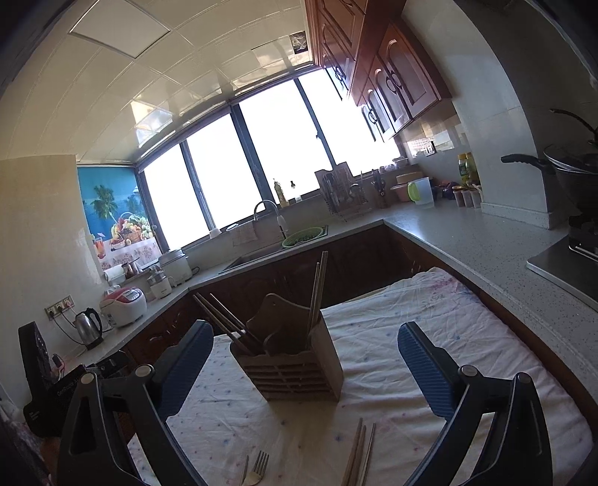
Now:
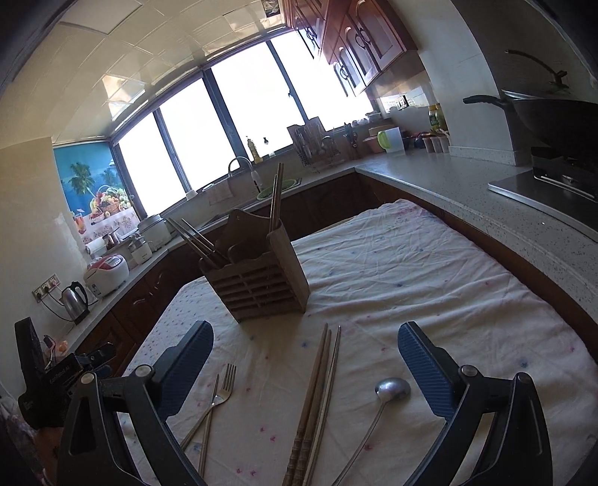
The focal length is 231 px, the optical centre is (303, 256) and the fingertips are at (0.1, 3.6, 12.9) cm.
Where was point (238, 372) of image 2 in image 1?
[270, 459]
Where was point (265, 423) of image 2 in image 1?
out of view
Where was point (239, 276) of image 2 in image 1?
[274, 366]
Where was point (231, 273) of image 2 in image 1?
[266, 363]
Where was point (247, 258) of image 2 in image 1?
[284, 353]
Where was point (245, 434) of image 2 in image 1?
out of view
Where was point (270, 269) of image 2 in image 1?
[308, 366]
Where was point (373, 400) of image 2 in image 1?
out of view
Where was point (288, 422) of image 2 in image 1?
out of view
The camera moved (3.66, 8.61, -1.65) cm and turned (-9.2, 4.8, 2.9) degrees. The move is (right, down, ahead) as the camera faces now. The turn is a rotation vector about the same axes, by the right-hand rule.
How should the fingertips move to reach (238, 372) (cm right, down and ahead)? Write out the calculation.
In image 1: (270, 459)
Lens distortion: too large to triangulate
Depth by eye ≈ 29.2 cm
Right of the camera ≈ -9.4 cm
Down from the camera ≈ 16.6 cm
From the fingertips = (right, down, depth) - fingertips = (-9.4, 16.6, 29.2) - (0.1, 3.6, 12.9) = (-9.5, 13.0, 16.3) cm
Between the fingers? no
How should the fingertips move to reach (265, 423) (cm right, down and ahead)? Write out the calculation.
In image 1: out of view, so can't triangulate
Depth by eye ≈ 20.4 cm
Right of the camera ≈ -4.2 cm
Down from the camera ≈ 18.5 cm
From the fingertips = (right, down, depth) - fingertips = (-4.2, 18.5, 20.4) - (0.1, 3.6, 12.9) = (-4.3, 14.9, 7.5) cm
Between the fingers? no
